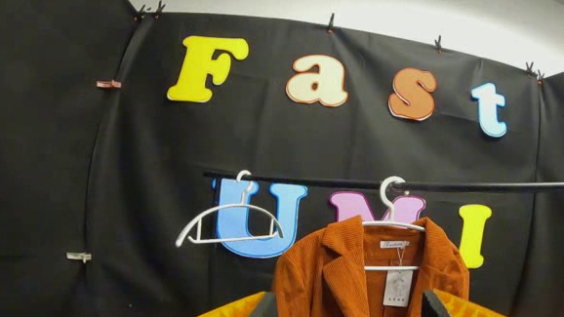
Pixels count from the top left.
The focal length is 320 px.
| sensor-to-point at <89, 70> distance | 1012 mm |
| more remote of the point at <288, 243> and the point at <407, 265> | the point at <288, 243> |
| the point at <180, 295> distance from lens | 1022 mm |
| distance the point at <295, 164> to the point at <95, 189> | 793 mm |
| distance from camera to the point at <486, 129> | 1058 mm |
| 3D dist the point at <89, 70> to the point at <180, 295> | 1006 mm |
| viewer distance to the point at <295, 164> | 1098 mm |
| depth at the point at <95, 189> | 1057 mm |
